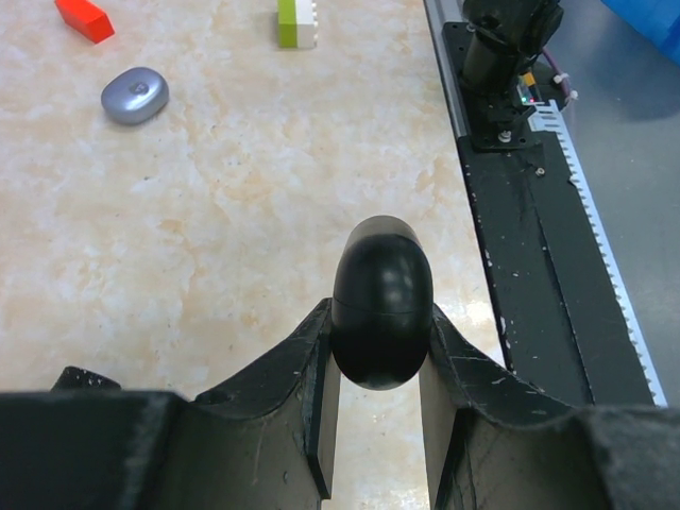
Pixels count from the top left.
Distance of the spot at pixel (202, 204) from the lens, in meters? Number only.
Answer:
0.427
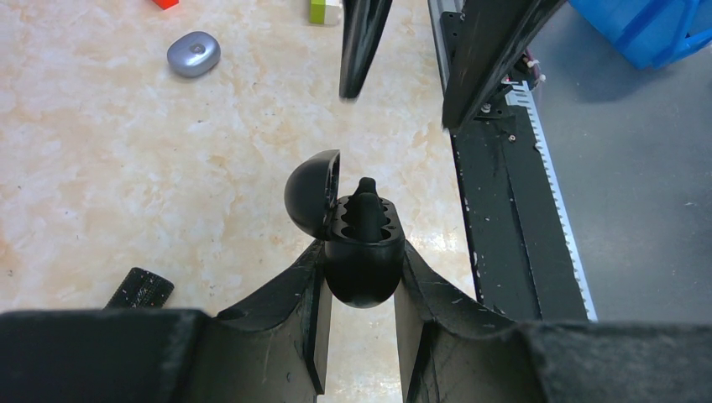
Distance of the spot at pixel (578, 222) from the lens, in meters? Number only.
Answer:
0.435
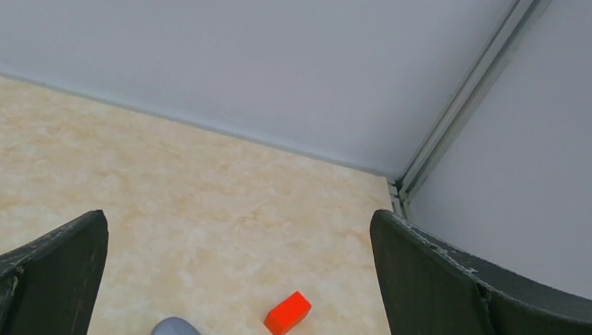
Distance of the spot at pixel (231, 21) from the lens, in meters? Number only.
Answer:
0.651
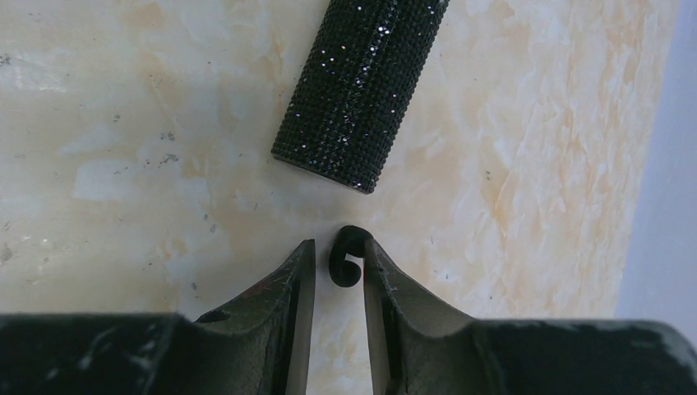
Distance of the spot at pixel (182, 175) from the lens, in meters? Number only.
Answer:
0.120
